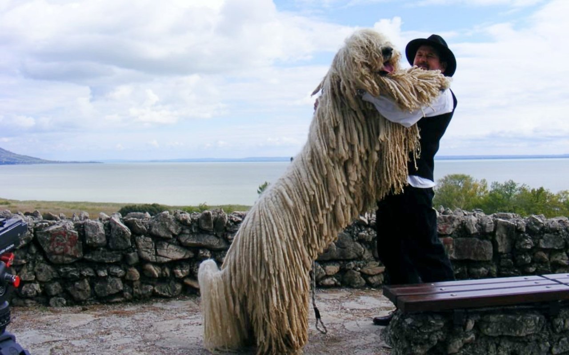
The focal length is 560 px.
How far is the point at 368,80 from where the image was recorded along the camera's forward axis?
11.4 feet

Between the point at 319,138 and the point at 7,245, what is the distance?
6.70 feet

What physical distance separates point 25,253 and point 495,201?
7.62m

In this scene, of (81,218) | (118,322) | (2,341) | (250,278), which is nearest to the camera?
(2,341)

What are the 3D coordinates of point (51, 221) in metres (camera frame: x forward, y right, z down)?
(5.58, -2.33, 0.44)

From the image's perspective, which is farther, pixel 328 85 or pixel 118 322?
pixel 118 322

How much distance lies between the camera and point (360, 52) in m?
3.47

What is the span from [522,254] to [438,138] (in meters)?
2.82

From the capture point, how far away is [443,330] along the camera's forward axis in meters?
3.42

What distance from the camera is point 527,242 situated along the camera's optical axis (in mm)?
6055

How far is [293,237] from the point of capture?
3730 millimetres

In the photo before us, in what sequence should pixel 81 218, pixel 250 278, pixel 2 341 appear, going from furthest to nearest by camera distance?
pixel 81 218, pixel 250 278, pixel 2 341

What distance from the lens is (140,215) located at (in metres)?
5.98

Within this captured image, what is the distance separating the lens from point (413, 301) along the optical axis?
324 centimetres

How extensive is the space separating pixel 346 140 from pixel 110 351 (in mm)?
2343

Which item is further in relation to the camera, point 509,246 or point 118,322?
point 509,246

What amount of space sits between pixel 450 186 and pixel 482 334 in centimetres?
769

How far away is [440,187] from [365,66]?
800 centimetres

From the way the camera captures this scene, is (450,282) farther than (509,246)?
No

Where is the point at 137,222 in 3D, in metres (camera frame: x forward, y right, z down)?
(5.61, -1.48, 0.45)

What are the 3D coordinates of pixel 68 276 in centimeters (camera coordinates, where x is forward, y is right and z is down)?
(540, -209, 96)

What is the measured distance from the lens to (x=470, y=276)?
6.13 meters

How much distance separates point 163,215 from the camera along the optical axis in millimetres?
5668
